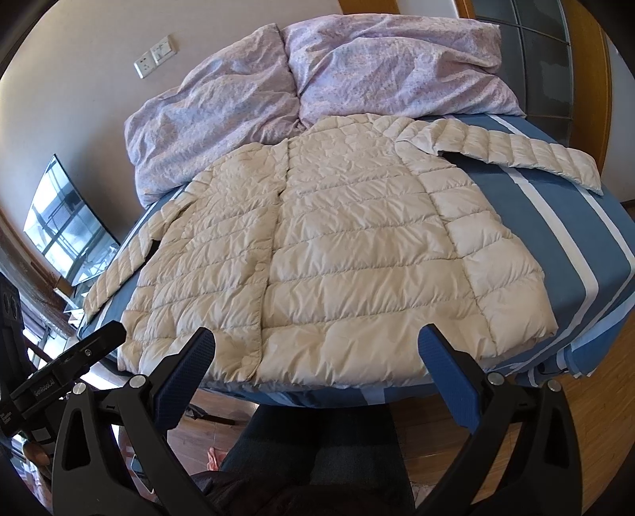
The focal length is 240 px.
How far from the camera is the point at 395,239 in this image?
228mm

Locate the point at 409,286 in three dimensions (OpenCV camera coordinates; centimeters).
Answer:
(7.7, 2.4, 19.2)

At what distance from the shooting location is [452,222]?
221 millimetres

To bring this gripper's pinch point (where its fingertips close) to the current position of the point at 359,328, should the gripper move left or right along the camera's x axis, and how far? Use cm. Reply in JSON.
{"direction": "right", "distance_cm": 3.1}

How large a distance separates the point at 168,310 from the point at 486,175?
1.588 ft

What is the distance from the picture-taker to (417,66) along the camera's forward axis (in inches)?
15.38

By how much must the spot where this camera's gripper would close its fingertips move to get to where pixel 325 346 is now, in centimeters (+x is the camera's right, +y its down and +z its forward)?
(0.5, 3.0, 4.5)

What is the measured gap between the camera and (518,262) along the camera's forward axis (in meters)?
0.159

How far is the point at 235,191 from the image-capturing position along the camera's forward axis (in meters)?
0.403

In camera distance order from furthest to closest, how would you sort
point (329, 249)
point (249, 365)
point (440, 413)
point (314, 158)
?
1. point (440, 413)
2. point (314, 158)
3. point (329, 249)
4. point (249, 365)

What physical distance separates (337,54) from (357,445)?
0.776 meters

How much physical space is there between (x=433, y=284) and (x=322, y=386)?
121 mm

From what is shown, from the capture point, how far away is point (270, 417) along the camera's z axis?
1.241 feet

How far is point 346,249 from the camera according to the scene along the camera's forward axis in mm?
237

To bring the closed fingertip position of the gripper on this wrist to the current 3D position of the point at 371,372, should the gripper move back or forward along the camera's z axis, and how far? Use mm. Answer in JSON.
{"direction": "forward", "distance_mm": 24}

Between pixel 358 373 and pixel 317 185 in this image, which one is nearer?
pixel 358 373

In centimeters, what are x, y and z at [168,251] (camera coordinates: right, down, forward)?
(-25.3, -1.1, 35.8)

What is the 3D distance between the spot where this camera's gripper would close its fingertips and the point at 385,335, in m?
0.066

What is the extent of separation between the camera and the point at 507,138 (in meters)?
0.277

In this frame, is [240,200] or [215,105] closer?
[240,200]

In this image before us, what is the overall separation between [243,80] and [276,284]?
0.582m

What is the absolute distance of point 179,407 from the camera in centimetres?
6.8

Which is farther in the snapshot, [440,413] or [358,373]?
[440,413]

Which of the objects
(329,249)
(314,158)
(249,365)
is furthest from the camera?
(314,158)

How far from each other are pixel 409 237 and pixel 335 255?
0.245 ft

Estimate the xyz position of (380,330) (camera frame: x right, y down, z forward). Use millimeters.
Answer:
(47, 54, 172)

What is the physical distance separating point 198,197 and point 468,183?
48.5 cm
